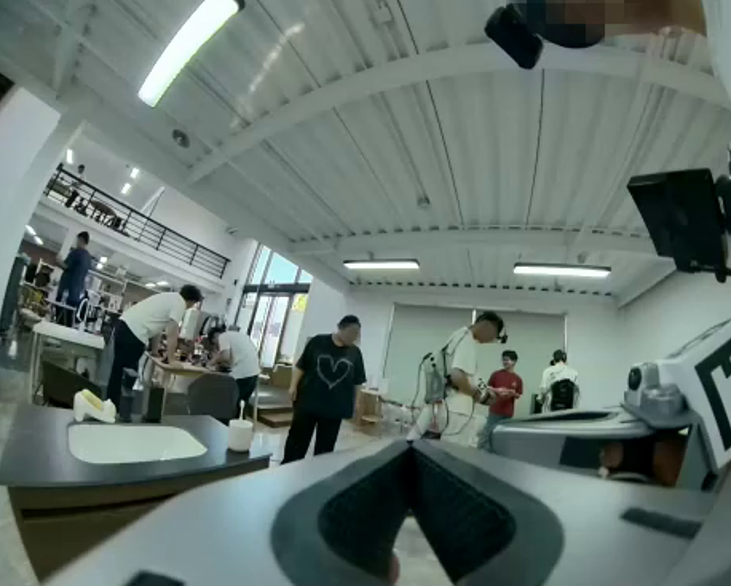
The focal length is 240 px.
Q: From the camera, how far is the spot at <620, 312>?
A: It's about 2.771 m away.
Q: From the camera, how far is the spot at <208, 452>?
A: It's about 0.623 m away.
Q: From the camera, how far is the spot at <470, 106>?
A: It's about 1.326 m away.
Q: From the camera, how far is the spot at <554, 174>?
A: It's about 1.547 m away.
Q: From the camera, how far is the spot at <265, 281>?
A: It's about 5.440 m away.
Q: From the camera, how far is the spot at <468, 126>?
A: It's about 1.481 m away.
